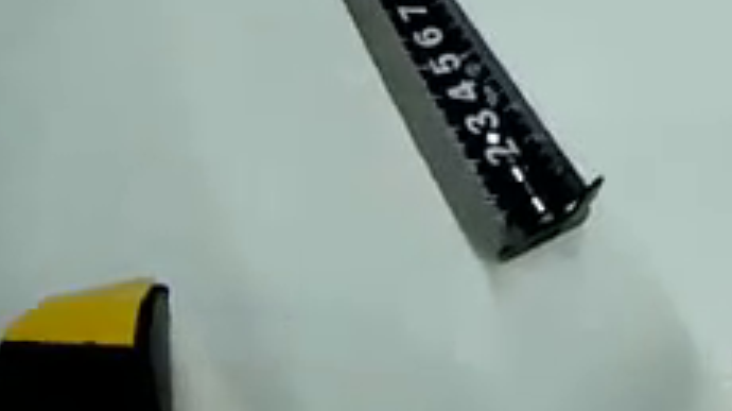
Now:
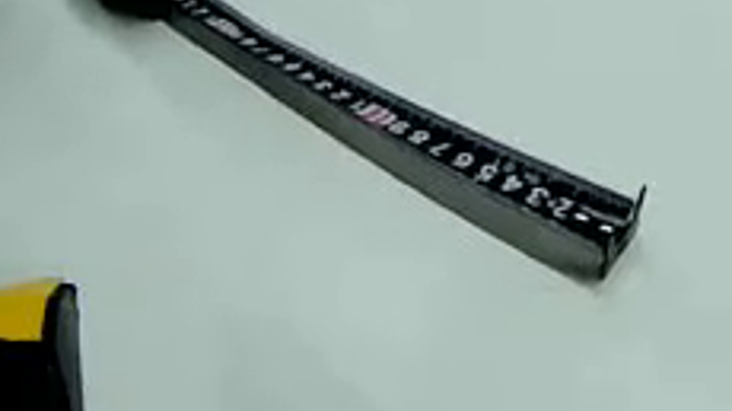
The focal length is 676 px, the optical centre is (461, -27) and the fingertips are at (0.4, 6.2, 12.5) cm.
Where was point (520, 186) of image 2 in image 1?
[472, 99]
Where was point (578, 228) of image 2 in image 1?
[503, 189]
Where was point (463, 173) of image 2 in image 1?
[416, 55]
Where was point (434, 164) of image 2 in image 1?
[393, 31]
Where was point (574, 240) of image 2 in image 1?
[493, 201]
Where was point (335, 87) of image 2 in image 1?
out of view
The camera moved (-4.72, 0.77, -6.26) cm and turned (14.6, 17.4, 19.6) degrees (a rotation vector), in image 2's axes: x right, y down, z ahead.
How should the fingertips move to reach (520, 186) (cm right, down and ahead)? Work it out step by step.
Same point in image 1: (472, 99)
Lens distortion: small
With the camera's turn undone = (472, 99) rotated by (-14.6, -17.4, -19.6) degrees = (336, 321)
Shift in x = 336 - 520 = -184 px
Pixels from centre = 336 - 461 = -125 px
Depth = (focal length × move right - pixels from centre × move ahead) / shift = (676 × (-4.72) - (-125) × (-6.26)) / (-184) = (-3190.72 - 782.5) / (-184) = -3973.22 / (-184) = 21.6 cm
Right of the camera ≈ 1.9 cm
Down from the camera ≈ 7.1 cm
Offset = (right, down, depth) - fingertips = (1.9, 7.1, 21.6) - (0.4, 6.2, 12.5) = (1.5, 0.9, 9.1) cm
If I closed now, would that point be between the fingertips? no
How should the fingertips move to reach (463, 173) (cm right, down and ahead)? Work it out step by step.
Same point in image 1: (416, 55)
Lens distortion: small
With the camera's turn undone = (416, 55) rotated by (-14.6, -17.4, -19.6) degrees = (258, 299)
Shift in x = 258 - 463 = -205 px
Pixels from centre = 258 - 461 = -203 px
Depth = (focal length × move right - pixels from centre × move ahead) / shift = (676 × (-4.72) - (-203) × (-6.26)) / (-205) = (-3190.72 - 1270.78) / (-205) = -4461.5 / (-205) = 21.8 cm
Right of the camera ≈ 0.0 cm
Down from the camera ≈ 6.7 cm
Offset = (right, down, depth) - fingertips = (0.0, 6.7, 21.8) - (0.4, 6.2, 12.5) = (-0.4, 0.5, 9.3) cm
If I closed now, would that point be between the fingertips? no
